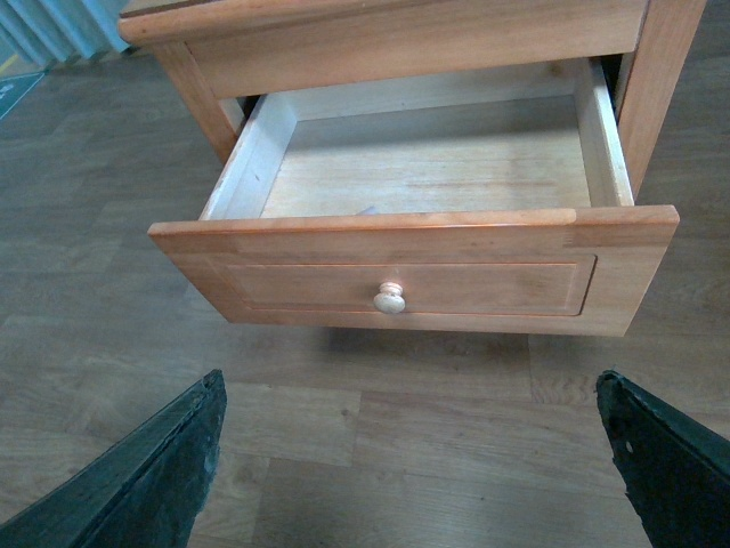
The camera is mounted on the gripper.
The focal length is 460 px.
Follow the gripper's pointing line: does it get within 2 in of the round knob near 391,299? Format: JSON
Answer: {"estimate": false}
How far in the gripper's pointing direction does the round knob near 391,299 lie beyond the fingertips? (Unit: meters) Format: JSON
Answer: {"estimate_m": 0.216}
